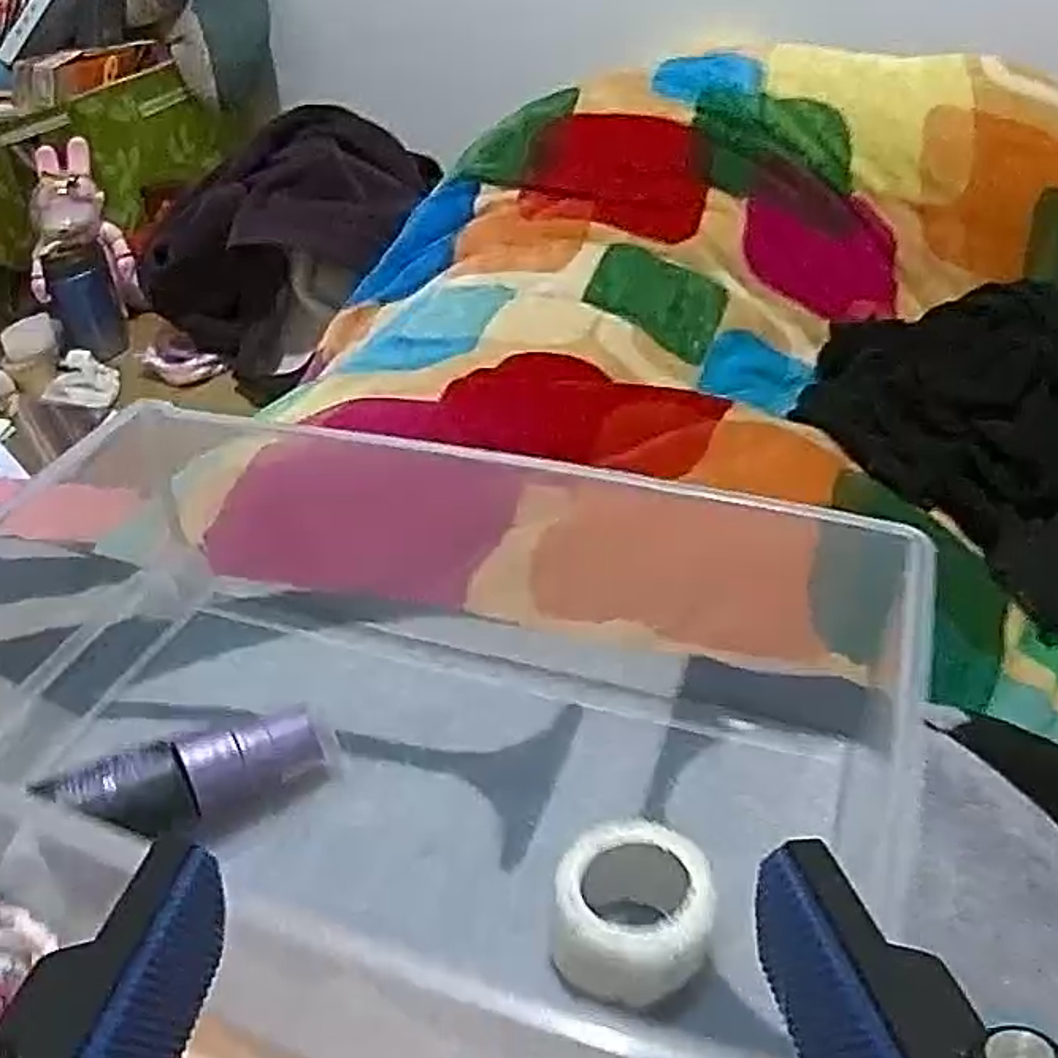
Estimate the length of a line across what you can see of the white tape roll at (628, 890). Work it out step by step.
Actual size ≈ 3.6 cm
Edges: (555, 909), (712, 917)
Size in the image = sqrt((712 - 555)^2 + (917 - 909)^2) = 157 px
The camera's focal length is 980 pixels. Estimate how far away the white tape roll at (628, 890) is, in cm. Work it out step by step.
Depth = focal length * actual size / size in the image = 980 * 3.6 / 157 = 22.5 cm
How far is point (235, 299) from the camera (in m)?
1.003
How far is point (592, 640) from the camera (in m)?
0.297
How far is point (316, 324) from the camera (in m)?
0.979
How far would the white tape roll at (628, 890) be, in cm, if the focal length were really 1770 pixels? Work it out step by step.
Depth = focal length * actual size / size in the image = 1770 * 3.6 / 157 = 40.6 cm
